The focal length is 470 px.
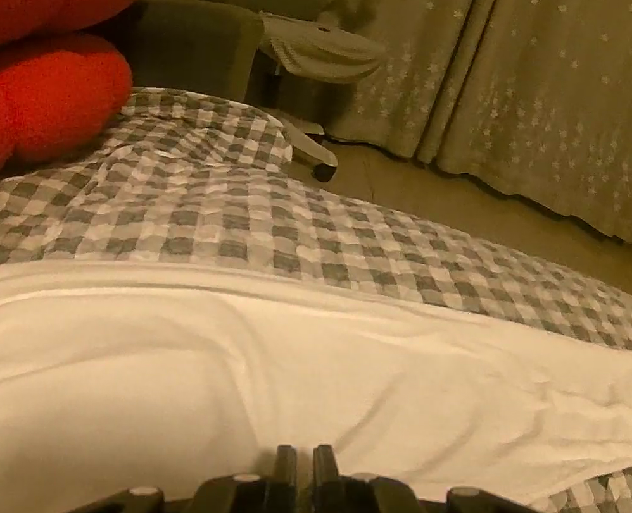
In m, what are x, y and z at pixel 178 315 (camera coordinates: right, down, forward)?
(-0.065, 0.027, 0.218)

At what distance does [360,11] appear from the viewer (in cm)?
157.0

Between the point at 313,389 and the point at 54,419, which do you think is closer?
the point at 54,419

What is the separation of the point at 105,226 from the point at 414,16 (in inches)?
64.38

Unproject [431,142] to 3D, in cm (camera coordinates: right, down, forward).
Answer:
(44.2, -45.5, 177.6)

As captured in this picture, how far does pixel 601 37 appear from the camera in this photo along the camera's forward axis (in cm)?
148.6

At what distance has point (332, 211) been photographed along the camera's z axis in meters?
0.38

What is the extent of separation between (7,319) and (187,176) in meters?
0.23

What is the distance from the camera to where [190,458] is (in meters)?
0.16

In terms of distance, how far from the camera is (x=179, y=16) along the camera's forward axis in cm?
50.9

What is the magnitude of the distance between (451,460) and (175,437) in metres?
0.12

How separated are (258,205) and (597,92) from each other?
1833 millimetres

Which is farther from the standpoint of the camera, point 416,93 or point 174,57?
point 416,93

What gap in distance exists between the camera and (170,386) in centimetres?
18.1

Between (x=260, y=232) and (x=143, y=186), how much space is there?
118 millimetres

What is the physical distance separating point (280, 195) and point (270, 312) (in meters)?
0.15

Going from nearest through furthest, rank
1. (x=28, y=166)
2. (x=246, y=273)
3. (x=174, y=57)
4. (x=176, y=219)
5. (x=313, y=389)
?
(x=313, y=389) → (x=246, y=273) → (x=176, y=219) → (x=28, y=166) → (x=174, y=57)

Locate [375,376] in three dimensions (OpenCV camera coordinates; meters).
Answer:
(0.030, 0.058, 0.226)

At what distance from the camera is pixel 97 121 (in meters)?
0.38

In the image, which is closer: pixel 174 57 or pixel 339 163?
pixel 174 57

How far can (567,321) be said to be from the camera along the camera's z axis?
340 millimetres

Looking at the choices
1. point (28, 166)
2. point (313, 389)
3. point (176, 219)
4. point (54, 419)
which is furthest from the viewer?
point (28, 166)

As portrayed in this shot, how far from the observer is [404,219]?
416 millimetres
